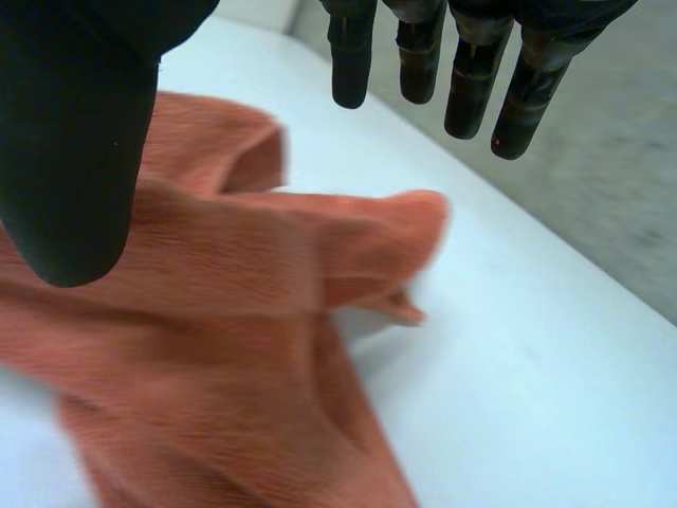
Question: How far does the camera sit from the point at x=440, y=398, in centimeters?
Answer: About 26.2 centimetres

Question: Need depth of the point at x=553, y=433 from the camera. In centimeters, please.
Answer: About 28.2 centimetres

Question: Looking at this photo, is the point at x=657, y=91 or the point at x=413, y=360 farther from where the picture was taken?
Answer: The point at x=657, y=91

